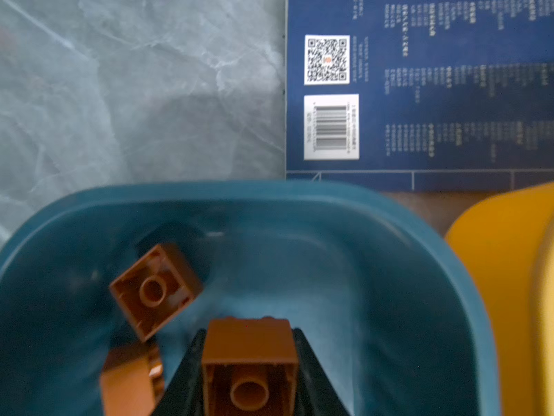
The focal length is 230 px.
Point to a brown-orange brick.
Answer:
[248,359]

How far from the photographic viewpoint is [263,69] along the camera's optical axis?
0.143 meters

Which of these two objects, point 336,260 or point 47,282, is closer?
point 47,282

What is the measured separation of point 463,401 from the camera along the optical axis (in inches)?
2.89

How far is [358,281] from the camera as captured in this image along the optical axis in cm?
12.7

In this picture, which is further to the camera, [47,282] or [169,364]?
[169,364]

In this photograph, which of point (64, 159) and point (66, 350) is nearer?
point (66, 350)

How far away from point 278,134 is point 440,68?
0.092m

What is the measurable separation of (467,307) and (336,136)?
0.293 ft

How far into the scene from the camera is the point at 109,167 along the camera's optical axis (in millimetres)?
138

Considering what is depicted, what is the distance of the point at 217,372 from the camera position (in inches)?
2.89

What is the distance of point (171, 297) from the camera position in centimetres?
11.6

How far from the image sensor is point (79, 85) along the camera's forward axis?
142 mm

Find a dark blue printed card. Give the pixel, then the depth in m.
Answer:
(437, 91), 0.132 m

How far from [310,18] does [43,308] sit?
0.188 m

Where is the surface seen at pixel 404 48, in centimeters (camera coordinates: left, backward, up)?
(-6.9, -13.3, 8.1)

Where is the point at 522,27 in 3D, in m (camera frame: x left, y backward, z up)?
(-0.128, -0.135, 0.089)

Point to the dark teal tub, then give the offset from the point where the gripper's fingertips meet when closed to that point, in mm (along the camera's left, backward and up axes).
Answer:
(220, 191), offset (9, 23, 56)

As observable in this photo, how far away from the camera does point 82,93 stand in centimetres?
14.2

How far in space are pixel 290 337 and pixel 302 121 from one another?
0.100 metres
